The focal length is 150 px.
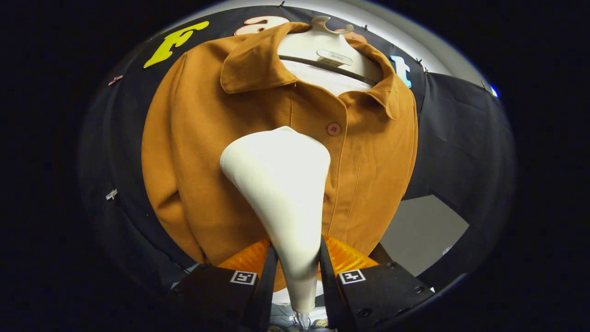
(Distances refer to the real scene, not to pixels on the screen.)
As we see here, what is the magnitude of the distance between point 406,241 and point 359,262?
0.305 meters

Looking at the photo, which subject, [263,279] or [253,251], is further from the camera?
[253,251]

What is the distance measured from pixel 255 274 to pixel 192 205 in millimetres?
124

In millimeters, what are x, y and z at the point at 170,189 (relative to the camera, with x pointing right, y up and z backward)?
(-143, -23, -122)

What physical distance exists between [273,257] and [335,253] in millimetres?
48

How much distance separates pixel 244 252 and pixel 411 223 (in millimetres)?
435

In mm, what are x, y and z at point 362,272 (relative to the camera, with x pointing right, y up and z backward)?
(36, -65, -61)

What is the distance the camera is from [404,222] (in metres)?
0.324

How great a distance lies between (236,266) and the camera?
0.251 ft

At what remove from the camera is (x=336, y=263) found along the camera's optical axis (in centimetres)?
8.3

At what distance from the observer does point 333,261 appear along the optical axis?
86 mm

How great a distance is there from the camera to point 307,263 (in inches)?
3.99

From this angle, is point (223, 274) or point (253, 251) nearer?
point (223, 274)

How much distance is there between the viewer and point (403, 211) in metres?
0.377

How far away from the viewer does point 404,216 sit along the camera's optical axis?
356 millimetres

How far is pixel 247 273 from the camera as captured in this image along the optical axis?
6.4 centimetres
